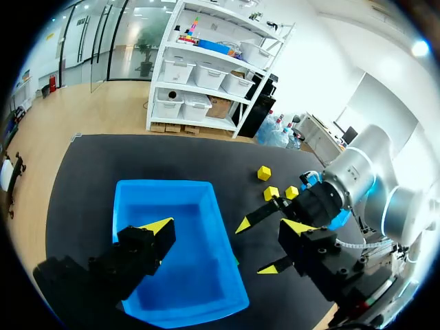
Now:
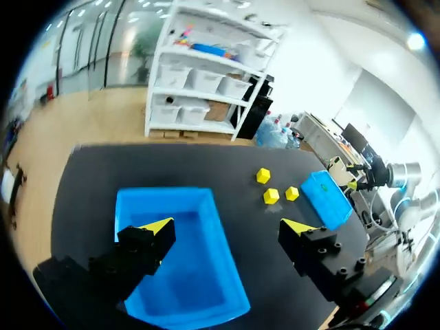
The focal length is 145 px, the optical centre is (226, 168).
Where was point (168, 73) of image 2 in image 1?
[172, 69]
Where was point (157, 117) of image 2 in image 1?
[158, 111]
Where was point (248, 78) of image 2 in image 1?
[251, 76]
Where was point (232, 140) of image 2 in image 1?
[233, 137]
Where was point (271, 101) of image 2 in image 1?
[274, 100]
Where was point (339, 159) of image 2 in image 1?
hidden
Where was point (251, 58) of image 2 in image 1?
[256, 57]
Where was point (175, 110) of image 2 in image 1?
[177, 105]
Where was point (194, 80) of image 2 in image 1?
[197, 76]
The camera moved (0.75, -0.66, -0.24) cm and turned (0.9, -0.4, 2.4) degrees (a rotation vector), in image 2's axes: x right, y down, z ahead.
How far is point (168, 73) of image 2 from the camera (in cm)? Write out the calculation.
In image 1: (172, 69)
Lens distortion: too large to triangulate
Estimated depth ~ 103.0 cm
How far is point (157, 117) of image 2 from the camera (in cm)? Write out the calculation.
In image 1: (158, 111)
Lens distortion: too large to triangulate
Estimated depth ~ 131.8 cm
